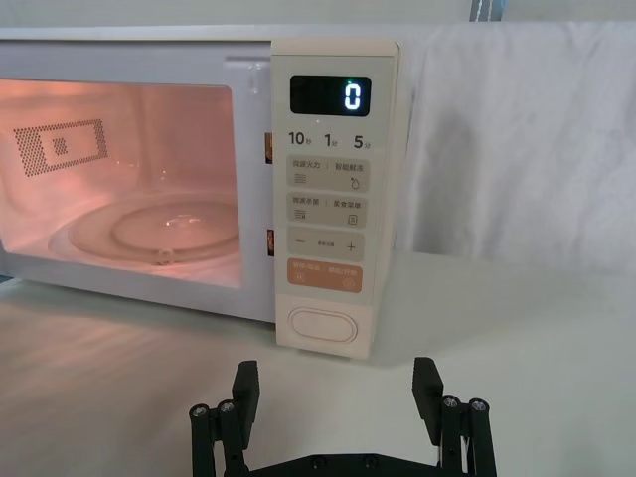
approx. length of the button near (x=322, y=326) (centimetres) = 5.6
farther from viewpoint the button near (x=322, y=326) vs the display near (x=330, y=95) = button
